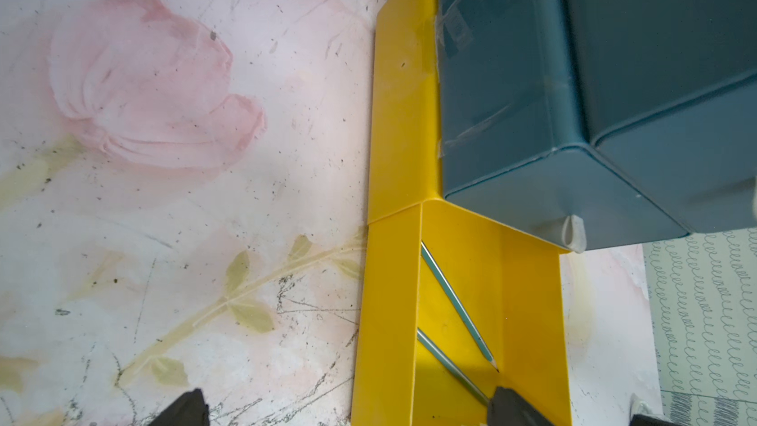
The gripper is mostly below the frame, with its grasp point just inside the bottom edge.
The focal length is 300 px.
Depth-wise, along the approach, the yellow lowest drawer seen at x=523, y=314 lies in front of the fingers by 17.4 cm.
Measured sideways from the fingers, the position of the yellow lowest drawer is 17.4 cm right.
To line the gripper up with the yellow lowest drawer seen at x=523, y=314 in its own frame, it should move 17.4 cm right and 11.3 cm down.
